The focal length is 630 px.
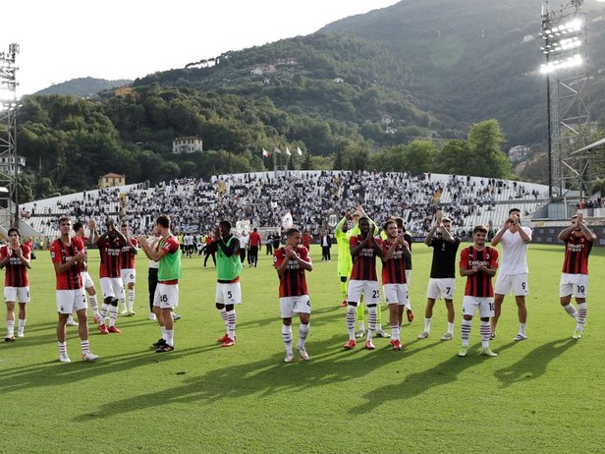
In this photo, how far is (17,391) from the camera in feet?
23.8

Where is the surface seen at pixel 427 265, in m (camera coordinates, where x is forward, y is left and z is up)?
(29.32, -5.55, -1.76)

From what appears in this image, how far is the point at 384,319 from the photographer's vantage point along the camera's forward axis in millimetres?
13188

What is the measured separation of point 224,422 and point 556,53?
5963cm

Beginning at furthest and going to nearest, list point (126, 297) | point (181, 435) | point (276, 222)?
point (276, 222)
point (126, 297)
point (181, 435)

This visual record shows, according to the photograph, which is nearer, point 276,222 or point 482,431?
point 482,431

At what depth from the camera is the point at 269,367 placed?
876 centimetres

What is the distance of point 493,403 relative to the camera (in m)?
6.99

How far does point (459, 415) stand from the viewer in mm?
6535

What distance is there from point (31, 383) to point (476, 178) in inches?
2919

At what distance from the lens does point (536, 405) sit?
695cm

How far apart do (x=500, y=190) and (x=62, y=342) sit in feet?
226

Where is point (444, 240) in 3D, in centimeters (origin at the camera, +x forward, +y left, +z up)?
(1092, -233, -23)

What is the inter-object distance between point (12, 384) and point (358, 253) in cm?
529

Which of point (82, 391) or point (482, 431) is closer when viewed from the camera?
point (482, 431)

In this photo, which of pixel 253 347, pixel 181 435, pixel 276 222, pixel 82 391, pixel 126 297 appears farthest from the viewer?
pixel 276 222

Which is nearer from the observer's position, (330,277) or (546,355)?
(546,355)

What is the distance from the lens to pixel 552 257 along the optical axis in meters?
34.0

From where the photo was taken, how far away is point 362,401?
7021mm

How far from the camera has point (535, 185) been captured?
73728mm

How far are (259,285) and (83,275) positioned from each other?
10.3 metres

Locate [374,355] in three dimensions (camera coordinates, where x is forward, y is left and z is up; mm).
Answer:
(9523, -1048, -1899)

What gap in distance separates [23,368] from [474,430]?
19.9ft
